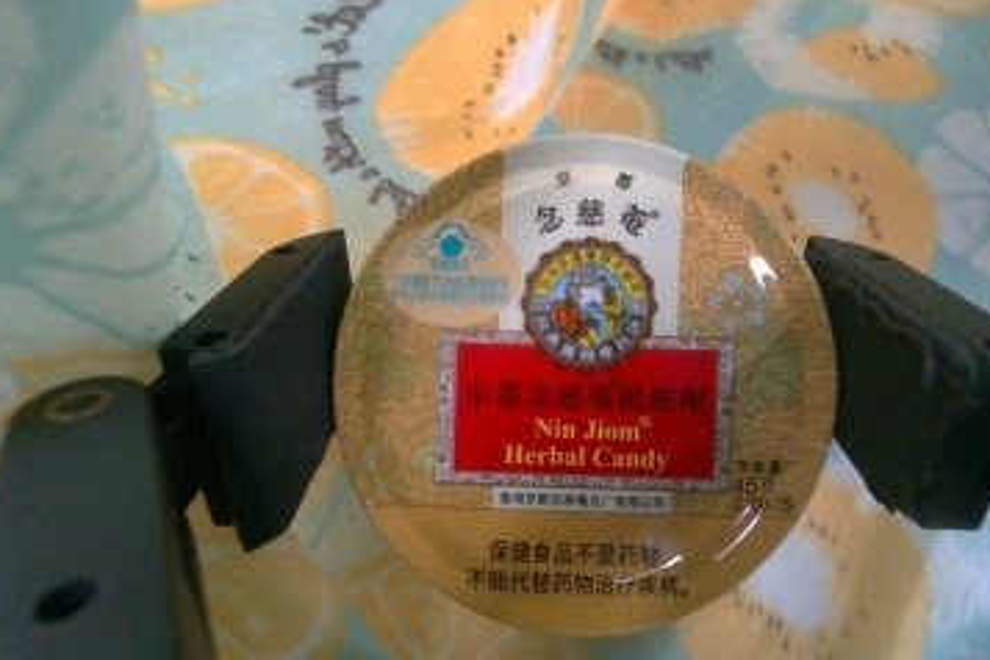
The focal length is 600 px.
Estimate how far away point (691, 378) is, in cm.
7.6
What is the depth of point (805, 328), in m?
0.077
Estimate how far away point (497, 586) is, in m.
0.076
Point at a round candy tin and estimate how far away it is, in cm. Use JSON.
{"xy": [586, 348], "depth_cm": 7.6}
